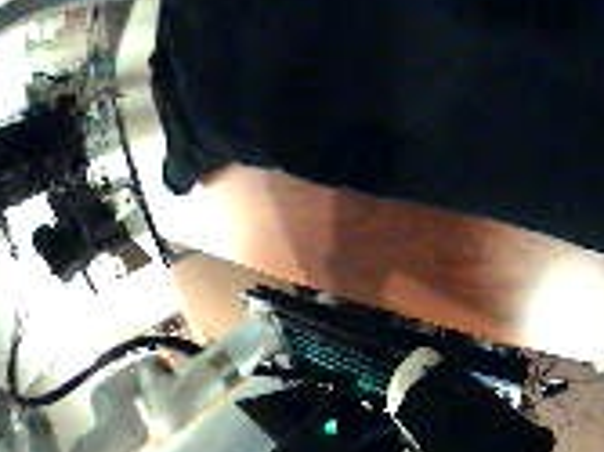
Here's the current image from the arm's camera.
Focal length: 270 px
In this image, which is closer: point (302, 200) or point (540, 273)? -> point (540, 273)
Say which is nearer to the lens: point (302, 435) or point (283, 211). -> point (283, 211)
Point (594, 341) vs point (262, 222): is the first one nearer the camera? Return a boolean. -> true
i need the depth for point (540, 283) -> 12.4 centimetres
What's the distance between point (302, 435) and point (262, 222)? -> 37.4 centimetres
